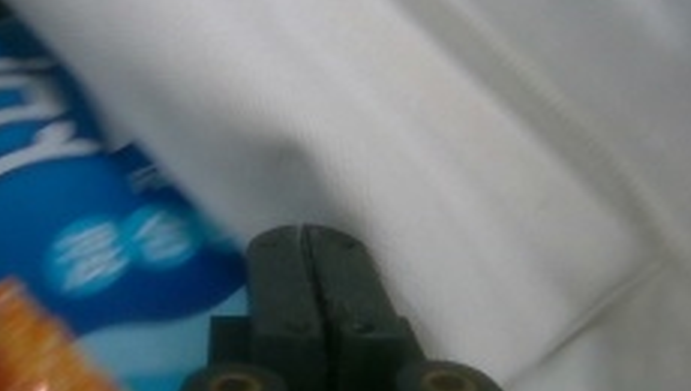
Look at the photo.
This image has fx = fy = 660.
(1) Please determine how far apart pixel (31,181) and the packet located at (10,203) are. In cm, please. Number only.
Solution: 0.6
(2) What's the camera's distance to the packet located at (10,203)? In cm, please. Number only.
Solution: 12.6
(3) camera to pixel (133,389) distance pls
In cm, please. Number only.
Solution: 10.9
(4) Is pixel (82,218) less than 5 centimeters from the camera?
Solution: Nope.
(5) What is the direct line distance between pixel (82,218) and pixel (100,124)? In cm, please. Number only.
Solution: 2.8
